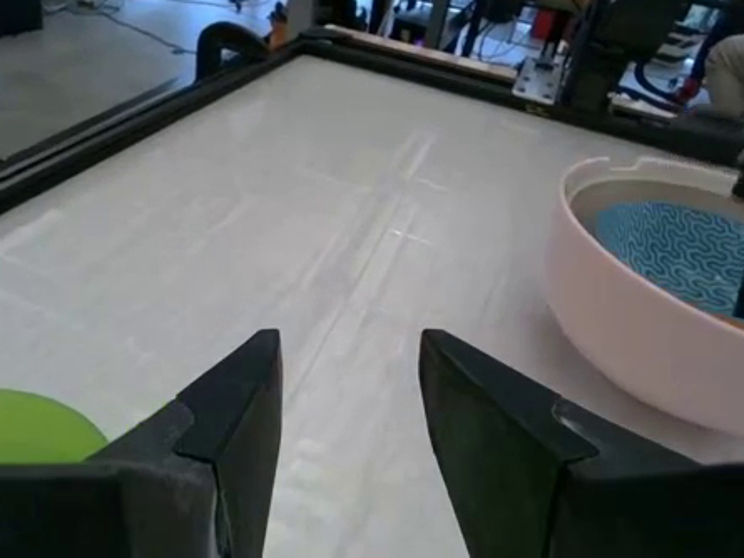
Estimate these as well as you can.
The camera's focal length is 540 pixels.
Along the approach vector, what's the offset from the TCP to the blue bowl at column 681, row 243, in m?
0.233 metres
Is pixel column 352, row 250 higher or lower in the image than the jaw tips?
Higher
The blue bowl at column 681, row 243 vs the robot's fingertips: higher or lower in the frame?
Higher
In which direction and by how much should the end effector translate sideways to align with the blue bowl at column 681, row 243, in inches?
Right: 9.2 inches
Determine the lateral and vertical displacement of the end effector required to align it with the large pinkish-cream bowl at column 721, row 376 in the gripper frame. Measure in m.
Right: 0.182 metres, then down: 0.077 metres
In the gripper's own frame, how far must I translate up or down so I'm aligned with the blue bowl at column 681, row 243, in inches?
Down: 2.0 inches
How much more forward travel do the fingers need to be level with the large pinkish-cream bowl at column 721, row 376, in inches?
4.6 inches
